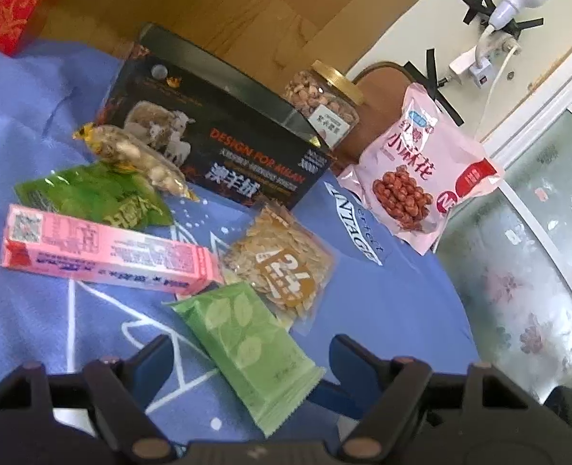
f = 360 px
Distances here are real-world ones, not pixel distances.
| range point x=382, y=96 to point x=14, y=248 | 22.2 in |
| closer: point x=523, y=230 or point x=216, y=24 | point x=216, y=24 |
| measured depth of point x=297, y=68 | 19.4 in |
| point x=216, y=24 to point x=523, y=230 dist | 27.1 in |
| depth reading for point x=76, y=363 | 5.0 in |
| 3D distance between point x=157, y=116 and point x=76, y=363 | 7.2 in |
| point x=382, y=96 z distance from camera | 21.8 in |
